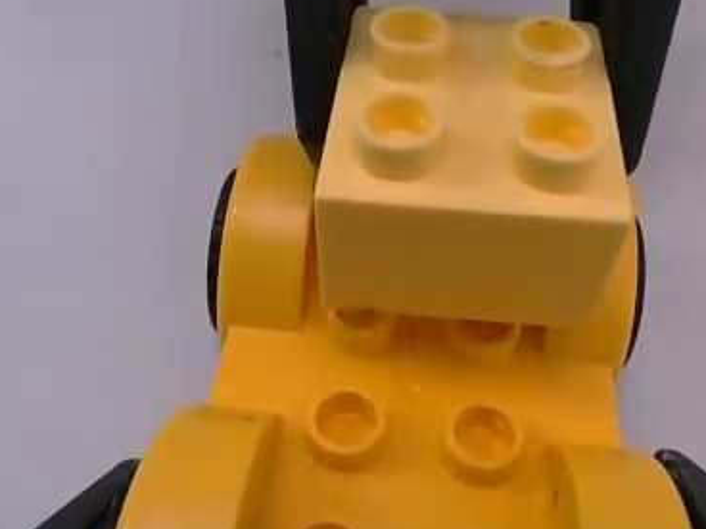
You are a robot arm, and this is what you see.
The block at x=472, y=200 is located 4.2 cm from the end effector's fingertips.
